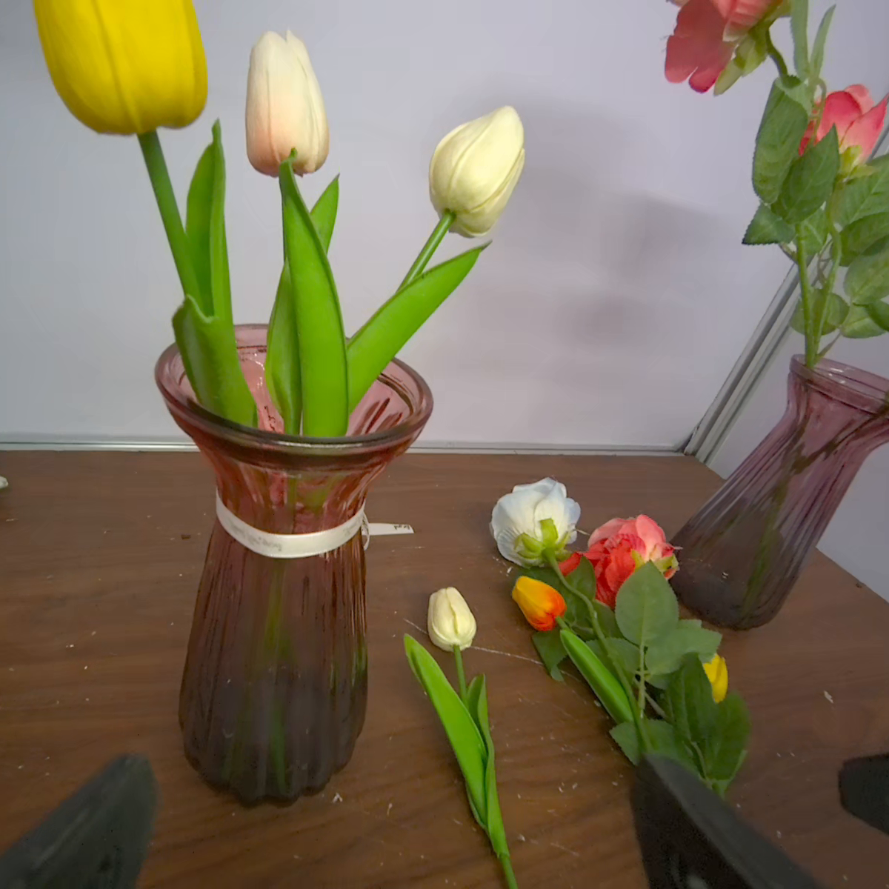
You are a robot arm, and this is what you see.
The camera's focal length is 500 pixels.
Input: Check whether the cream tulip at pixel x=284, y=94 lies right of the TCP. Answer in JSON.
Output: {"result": false}
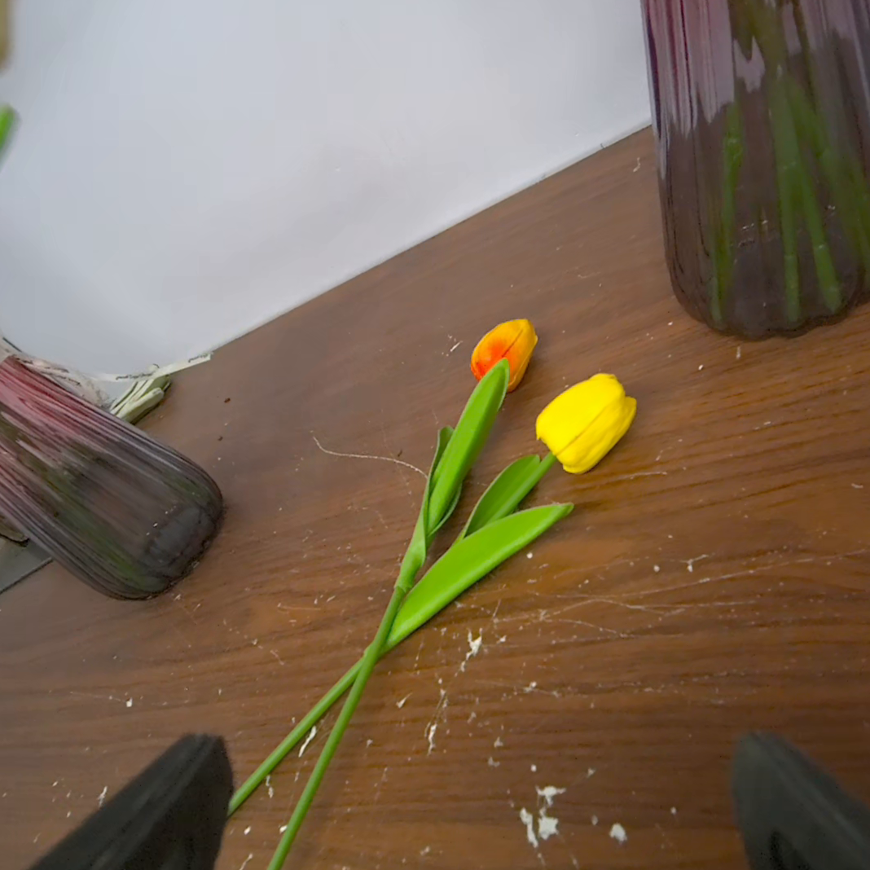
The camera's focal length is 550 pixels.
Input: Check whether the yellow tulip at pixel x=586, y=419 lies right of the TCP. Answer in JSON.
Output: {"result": true}
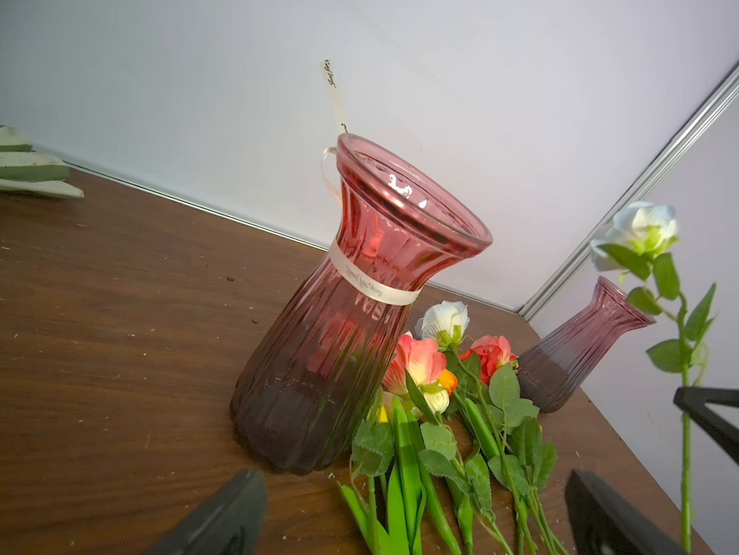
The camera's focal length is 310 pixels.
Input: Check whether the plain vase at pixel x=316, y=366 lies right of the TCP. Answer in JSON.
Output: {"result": false}
